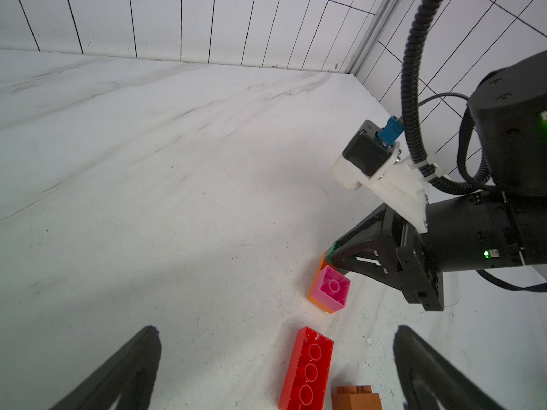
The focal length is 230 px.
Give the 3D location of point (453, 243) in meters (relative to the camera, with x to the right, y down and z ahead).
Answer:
(0.138, 0.028, 0.175)

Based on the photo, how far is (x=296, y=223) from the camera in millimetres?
313

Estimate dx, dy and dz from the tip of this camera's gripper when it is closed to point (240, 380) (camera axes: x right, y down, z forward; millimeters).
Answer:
(-30, 92, 105)

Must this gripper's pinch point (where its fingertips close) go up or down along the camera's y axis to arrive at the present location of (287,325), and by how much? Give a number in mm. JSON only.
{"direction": "down", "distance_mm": 66}

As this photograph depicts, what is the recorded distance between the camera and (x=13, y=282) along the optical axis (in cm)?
18.5

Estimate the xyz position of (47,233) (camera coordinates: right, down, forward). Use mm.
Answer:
(-205, 24, 210)

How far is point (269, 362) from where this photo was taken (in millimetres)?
215

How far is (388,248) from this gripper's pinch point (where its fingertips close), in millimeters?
147

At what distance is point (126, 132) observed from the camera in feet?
0.98

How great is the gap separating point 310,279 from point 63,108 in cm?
36.1

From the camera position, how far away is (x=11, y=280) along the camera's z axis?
0.18 metres

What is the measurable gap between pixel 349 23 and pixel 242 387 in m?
0.74

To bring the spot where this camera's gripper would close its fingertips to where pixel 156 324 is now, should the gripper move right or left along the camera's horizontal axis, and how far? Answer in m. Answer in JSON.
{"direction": "left", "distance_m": 0.102}

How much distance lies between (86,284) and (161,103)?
256mm

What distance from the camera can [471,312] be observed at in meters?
0.34

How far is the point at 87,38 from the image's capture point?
1.188 ft

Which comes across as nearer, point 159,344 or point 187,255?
point 159,344

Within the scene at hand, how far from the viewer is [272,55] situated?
55.1 cm

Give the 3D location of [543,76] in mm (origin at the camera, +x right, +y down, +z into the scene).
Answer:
(138, -62, 117)

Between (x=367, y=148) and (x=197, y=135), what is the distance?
0.820 ft

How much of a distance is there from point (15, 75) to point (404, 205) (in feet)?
1.51

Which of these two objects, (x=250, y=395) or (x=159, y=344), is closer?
(x=159, y=344)

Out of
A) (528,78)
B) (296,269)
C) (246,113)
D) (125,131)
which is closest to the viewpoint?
(528,78)

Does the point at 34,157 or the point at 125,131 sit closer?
the point at 34,157

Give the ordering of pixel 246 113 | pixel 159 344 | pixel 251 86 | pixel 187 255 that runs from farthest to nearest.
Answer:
pixel 251 86, pixel 246 113, pixel 187 255, pixel 159 344

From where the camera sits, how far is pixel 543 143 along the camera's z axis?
115 mm

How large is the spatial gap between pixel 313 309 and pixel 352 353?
5.7 centimetres
